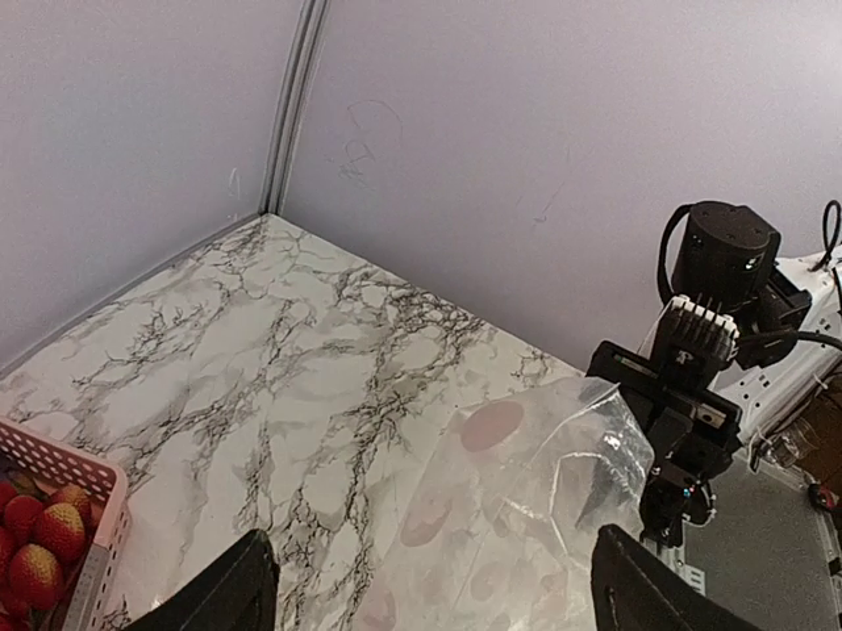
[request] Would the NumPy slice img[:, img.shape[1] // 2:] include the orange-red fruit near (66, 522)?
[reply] No
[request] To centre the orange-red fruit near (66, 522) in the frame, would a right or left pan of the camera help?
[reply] Left
